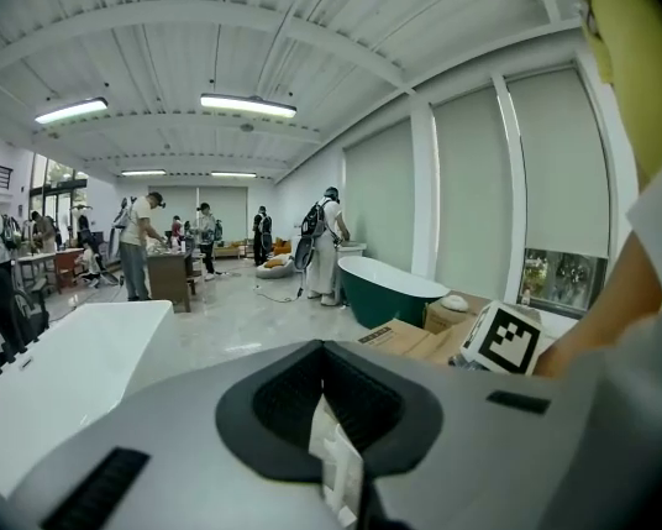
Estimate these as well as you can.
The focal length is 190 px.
(1) Is the surface at <415, 119> at less than 3 m from the camera?
A: Yes
B: No
Solution: A
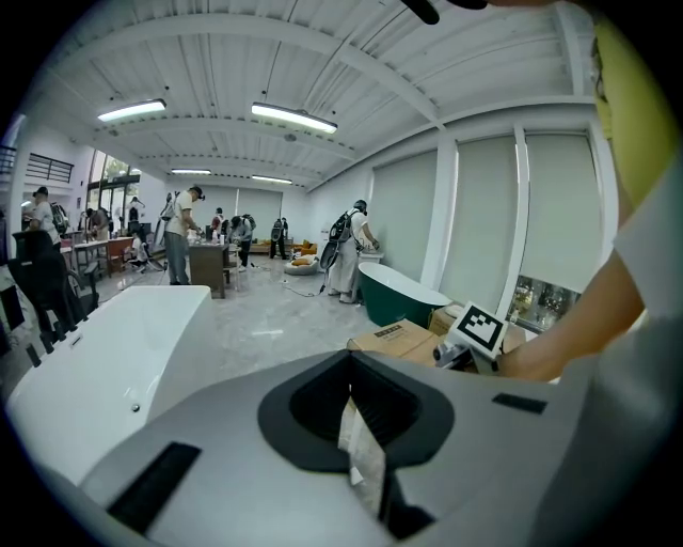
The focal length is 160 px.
(2) Is the surface at <411, 188> at less than 5.7 m from the camera?
A: Yes
B: No
Solution: A
